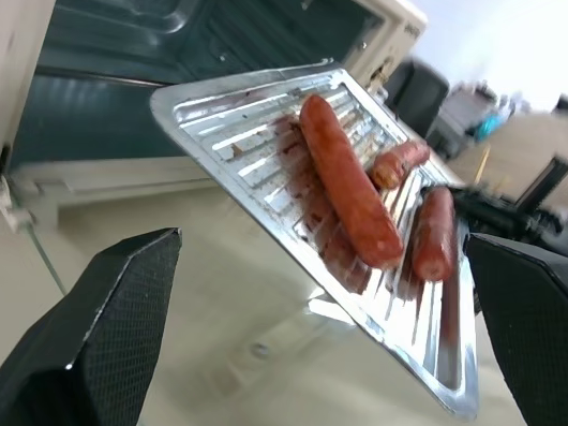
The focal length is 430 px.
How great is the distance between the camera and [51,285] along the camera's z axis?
0.710 feet

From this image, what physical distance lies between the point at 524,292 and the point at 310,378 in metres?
0.215

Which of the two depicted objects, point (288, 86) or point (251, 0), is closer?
point (288, 86)

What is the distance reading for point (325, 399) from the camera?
265mm

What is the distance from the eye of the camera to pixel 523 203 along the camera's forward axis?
0.922 ft

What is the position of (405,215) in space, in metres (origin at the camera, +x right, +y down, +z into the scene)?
(0.074, 0.001, 0.255)

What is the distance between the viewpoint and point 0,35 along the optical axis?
0.171m

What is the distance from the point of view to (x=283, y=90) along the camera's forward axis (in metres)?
0.253

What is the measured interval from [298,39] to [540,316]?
382 mm

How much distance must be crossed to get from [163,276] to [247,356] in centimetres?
17.9

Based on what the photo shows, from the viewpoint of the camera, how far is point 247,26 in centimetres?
43.2

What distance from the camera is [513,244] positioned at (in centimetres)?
9.0

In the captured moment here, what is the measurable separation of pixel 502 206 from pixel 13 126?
284 mm

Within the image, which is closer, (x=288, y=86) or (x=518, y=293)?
(x=518, y=293)

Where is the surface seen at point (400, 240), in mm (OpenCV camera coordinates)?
(50, 12, 181)

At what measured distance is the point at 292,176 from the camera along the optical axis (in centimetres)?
20.3

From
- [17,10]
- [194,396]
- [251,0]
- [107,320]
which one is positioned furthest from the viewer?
[251,0]

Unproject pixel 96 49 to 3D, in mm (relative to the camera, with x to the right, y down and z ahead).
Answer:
(-175, -153, 399)

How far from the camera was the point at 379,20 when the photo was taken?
356mm

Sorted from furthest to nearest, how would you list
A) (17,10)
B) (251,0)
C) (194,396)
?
(251,0) > (194,396) > (17,10)

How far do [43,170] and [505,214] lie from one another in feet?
0.922

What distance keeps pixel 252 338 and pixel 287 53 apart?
281 mm

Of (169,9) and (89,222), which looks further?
(169,9)
